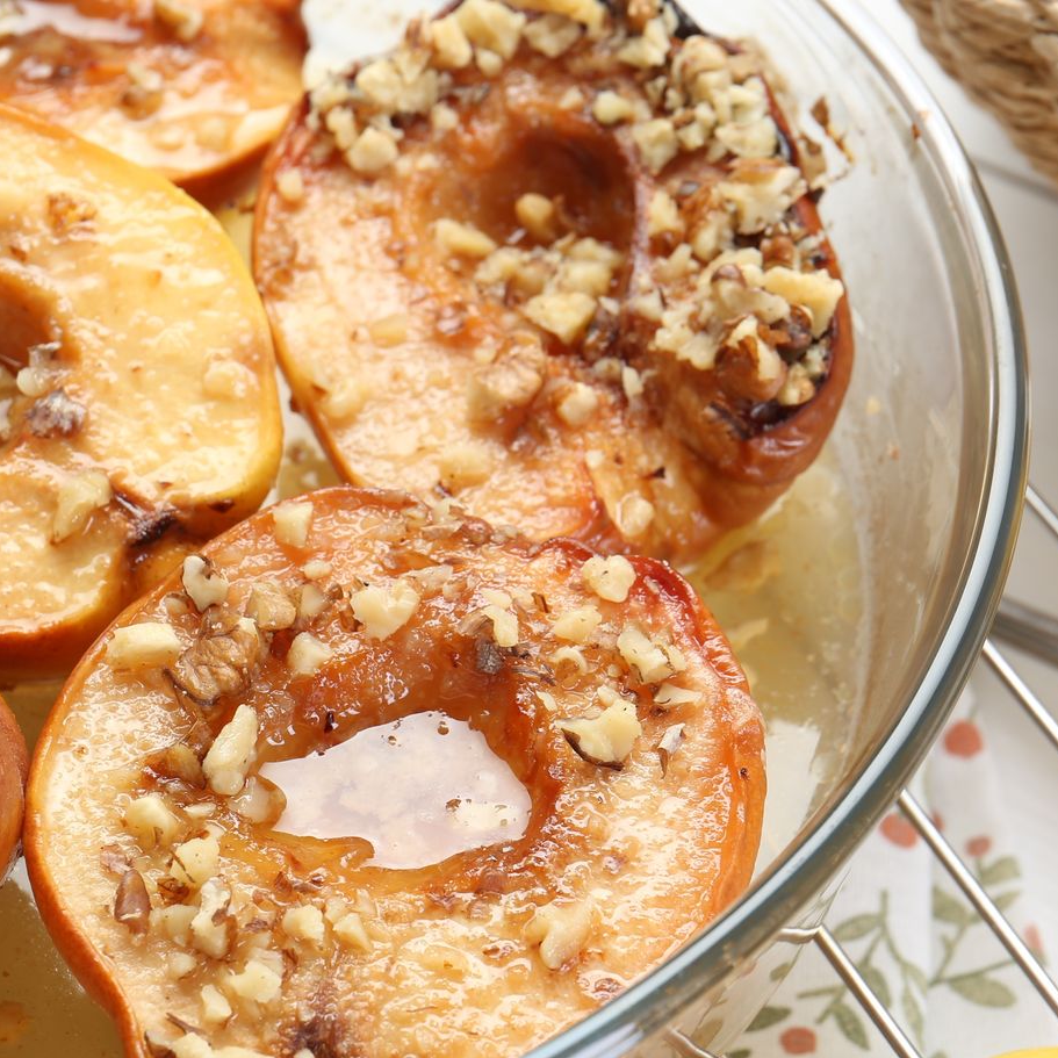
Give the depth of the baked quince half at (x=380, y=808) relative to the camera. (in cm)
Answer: 32.9
